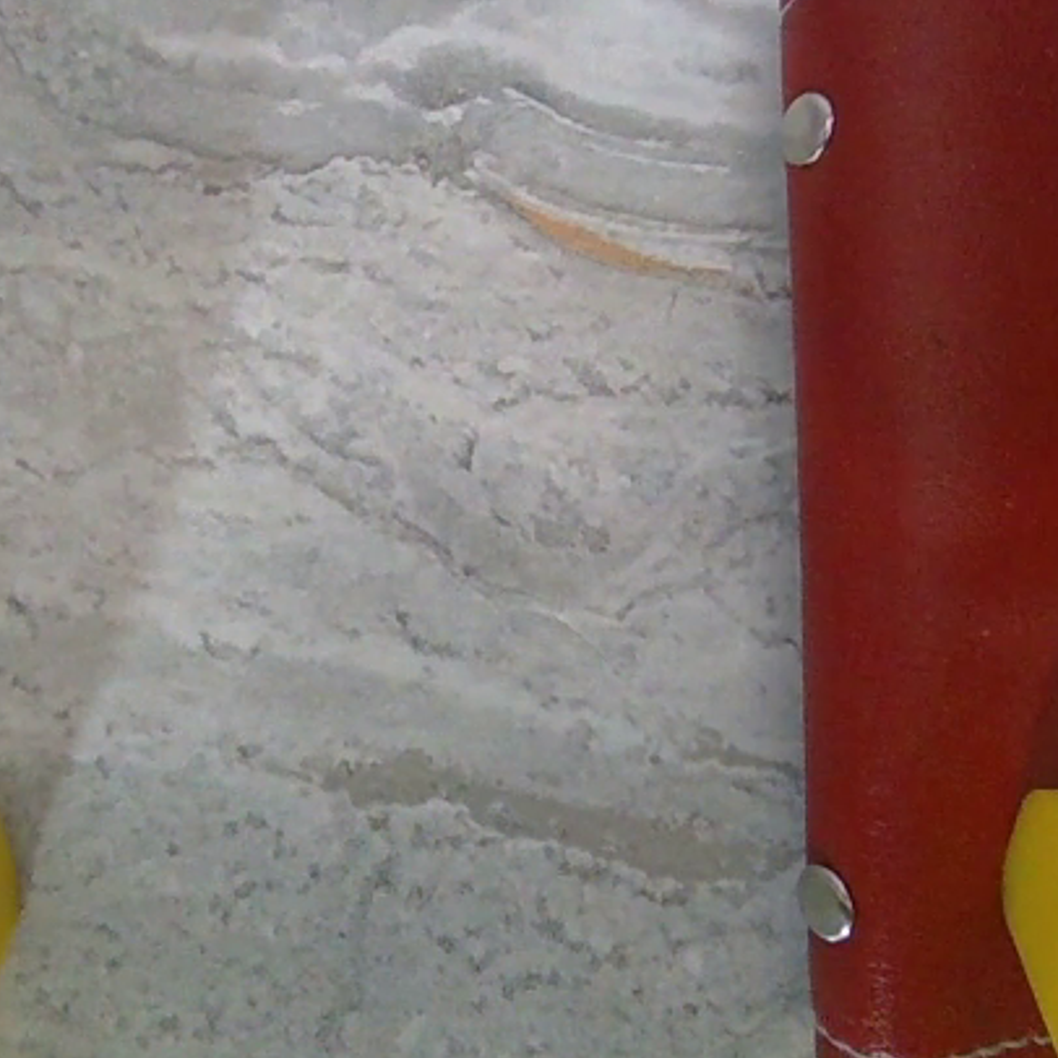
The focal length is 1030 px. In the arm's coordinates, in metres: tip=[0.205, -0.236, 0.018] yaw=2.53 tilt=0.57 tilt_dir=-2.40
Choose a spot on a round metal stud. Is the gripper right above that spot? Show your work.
Round metal stud: at (806, 123)
Where the gripper would land: (492, 833)
Gap right in the picture ≈ 0.028 m
Gap up in the picture ≈ 0.067 m
Picture right, in the arm's axes = (cos(yaw), sin(yaw)) = (cos(2.53), sin(2.53)) = (-0.819, 0.574)
Picture up, in the arm's axes = (-sin(yaw), cos(yaw)) = (-0.574, -0.819)
Move = gap right × picture right + gap up × picture up = 0.028 × (-0.819, 0.574) + 0.067 × (-0.574, -0.819) = (-0.061, -0.039) m
New position = tip + move = (0.205, -0.236) + (-0.061, -0.039) = (0.144, -0.275) m
Length of the move = √((-0.061)² + (-0.039)²) = 0.072 m
Lined up (within 0.02 m)? 0.072 ≥ 0.02, so no
